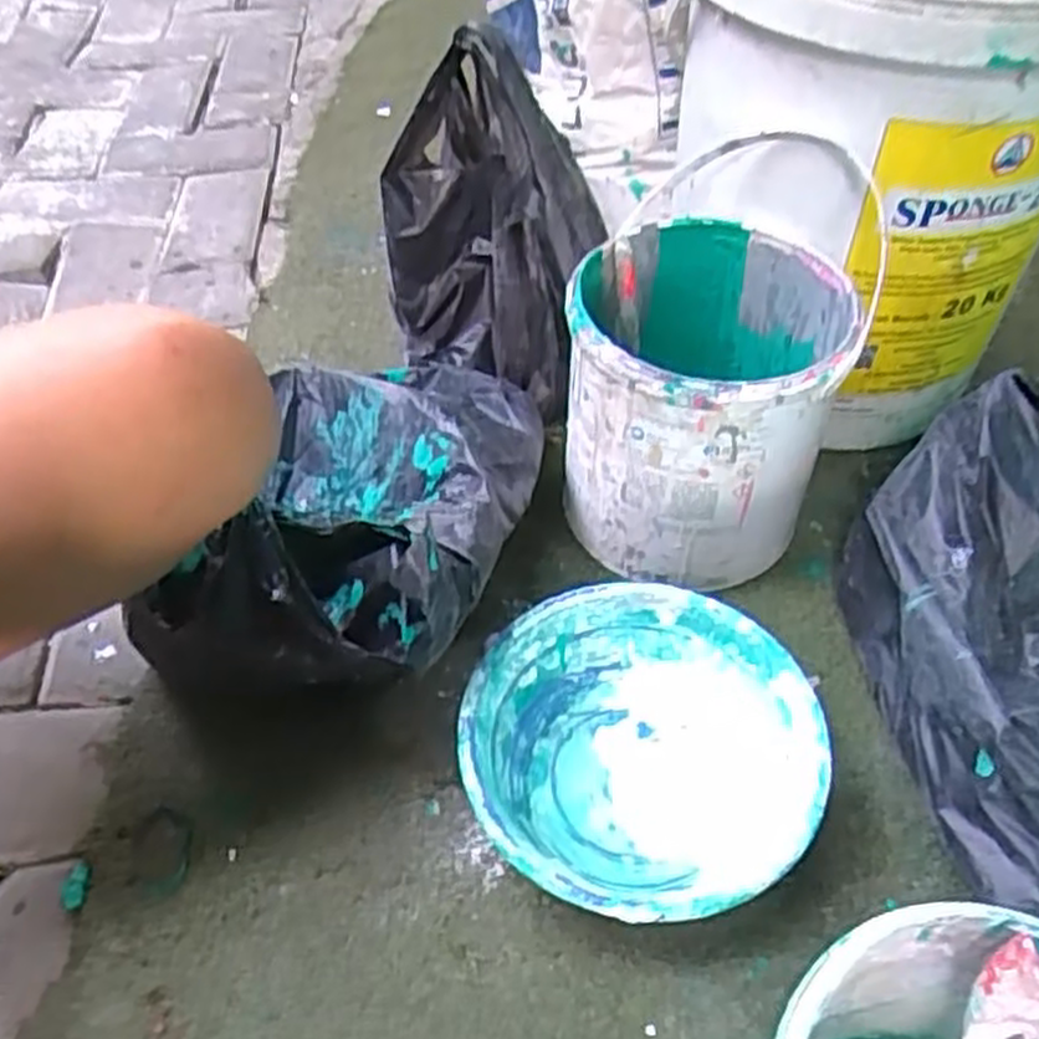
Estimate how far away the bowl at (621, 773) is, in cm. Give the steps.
Edges: (455, 752), (831, 752)
True size ≈ 21.9 cm
Apparent size = 831 - 455 = 376 px
Focal length ≈ 960 px
Depth = focal length · true size / apparent size = 960 · 21.9 / 376 = 55.9 cm
